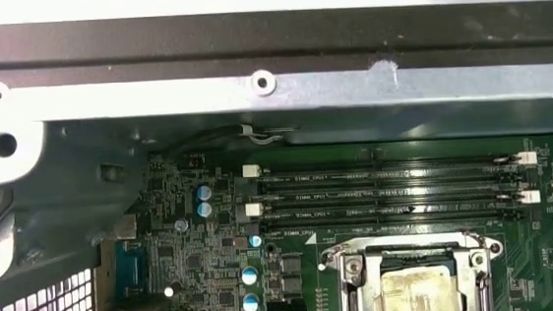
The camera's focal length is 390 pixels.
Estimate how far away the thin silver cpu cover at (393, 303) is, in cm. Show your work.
Real span ≈ 8.4 cm
Endpoints: (339, 307), (492, 297)
Apparent span = √((492 − 339)² + (307 − 297)²) = 153 px
Distance = focal length × real span ÷ apparent span = 390 × 8.4 ÷ 153 = 21.4 cm
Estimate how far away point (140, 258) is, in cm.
21.4
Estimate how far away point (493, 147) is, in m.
0.220
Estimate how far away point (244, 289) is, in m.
0.216
